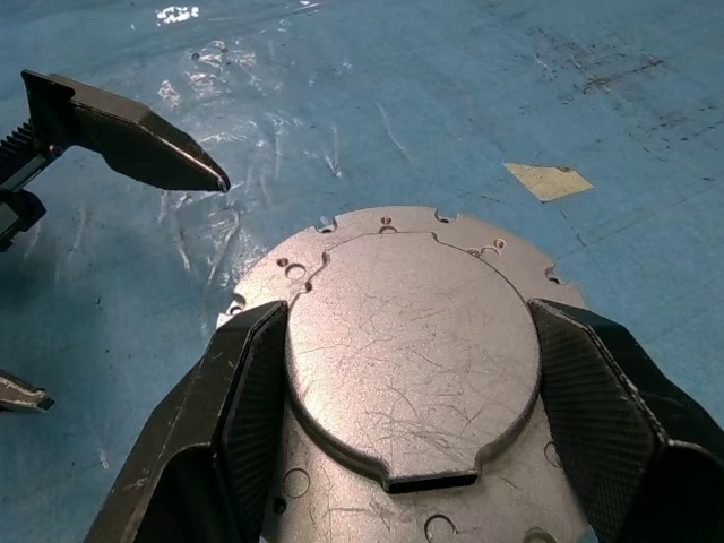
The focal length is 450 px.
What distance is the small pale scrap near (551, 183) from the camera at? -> approx. 188 millimetres
